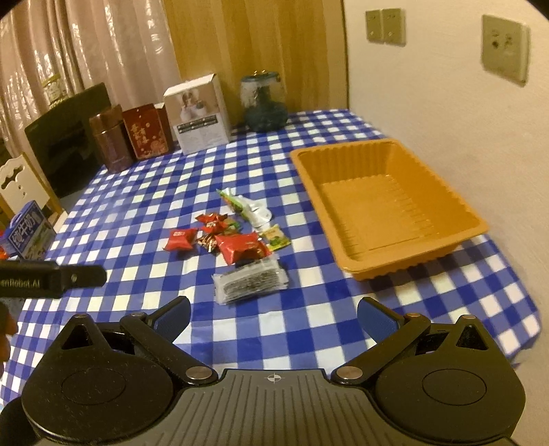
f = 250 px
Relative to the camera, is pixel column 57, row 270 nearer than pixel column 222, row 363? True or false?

true

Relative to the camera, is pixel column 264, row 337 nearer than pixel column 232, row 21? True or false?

true

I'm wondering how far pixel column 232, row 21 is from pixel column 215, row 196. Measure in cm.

My estimate is 51.7 centimeters.

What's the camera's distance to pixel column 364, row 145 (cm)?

Maybe 42.1 centimeters.

